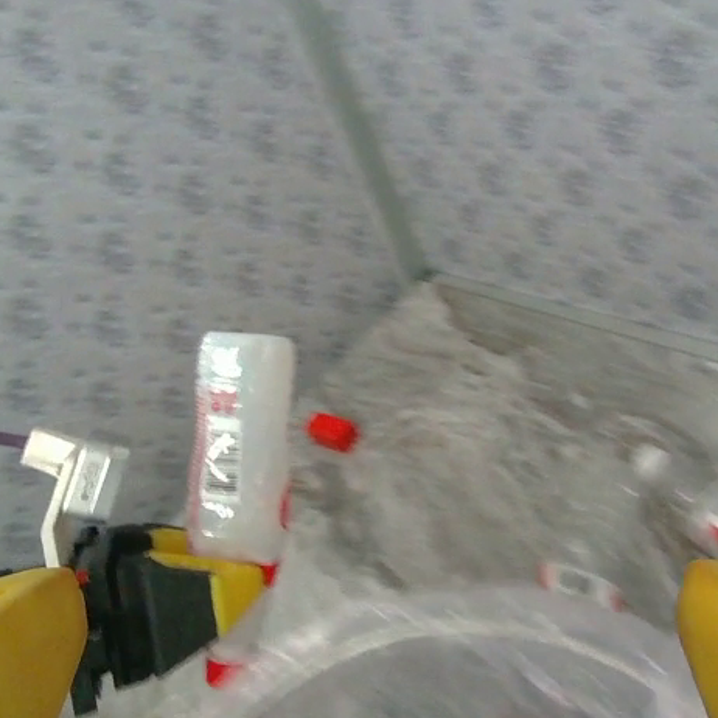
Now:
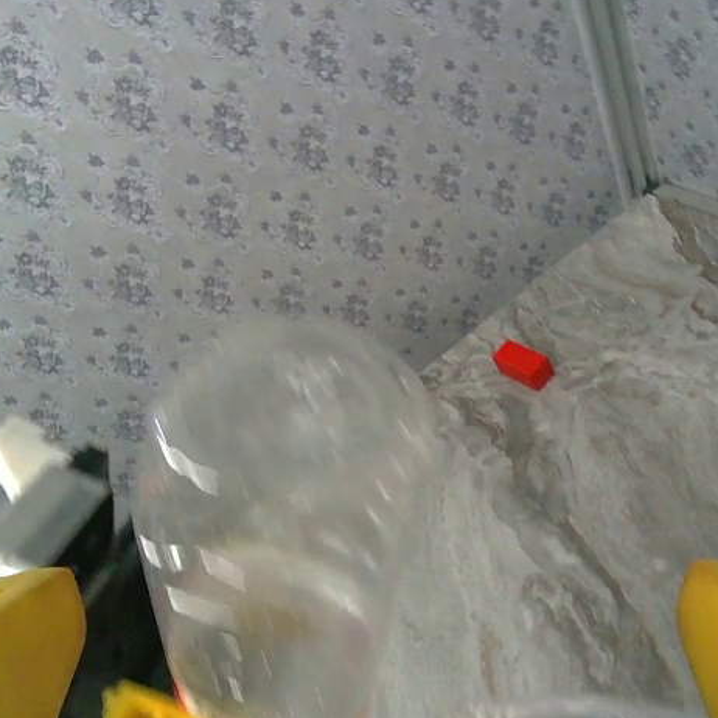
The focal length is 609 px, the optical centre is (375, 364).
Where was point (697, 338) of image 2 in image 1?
[469, 389]
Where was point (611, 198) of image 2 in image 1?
[393, 286]
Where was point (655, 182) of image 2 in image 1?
[425, 271]
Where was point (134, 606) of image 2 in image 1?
moved
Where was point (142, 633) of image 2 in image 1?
out of view
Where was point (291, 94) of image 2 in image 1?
[92, 206]
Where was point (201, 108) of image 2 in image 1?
[1, 219]
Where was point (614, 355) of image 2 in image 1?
[408, 413]
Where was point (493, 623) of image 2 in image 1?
hidden
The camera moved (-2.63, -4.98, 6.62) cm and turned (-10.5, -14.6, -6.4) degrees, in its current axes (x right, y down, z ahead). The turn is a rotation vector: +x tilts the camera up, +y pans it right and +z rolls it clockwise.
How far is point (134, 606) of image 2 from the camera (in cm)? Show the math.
In image 1: it moved, so can't triangulate
Depth ≈ 23.1 cm
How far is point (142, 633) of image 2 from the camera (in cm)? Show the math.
In image 1: out of view, so can't triangulate
Depth ≈ 23.4 cm
